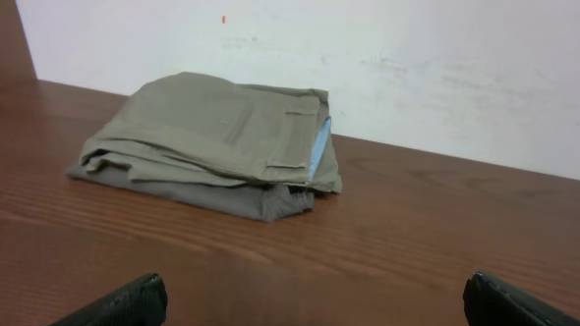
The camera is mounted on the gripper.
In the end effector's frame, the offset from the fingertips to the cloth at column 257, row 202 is 0.070 m left, 0.118 m down and 0.250 m forward.
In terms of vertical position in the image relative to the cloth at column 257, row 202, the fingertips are further down.
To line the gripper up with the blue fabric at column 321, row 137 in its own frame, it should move 0.007 m right and 0.085 m down.
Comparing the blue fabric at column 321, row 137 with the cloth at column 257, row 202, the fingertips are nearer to the cloth.
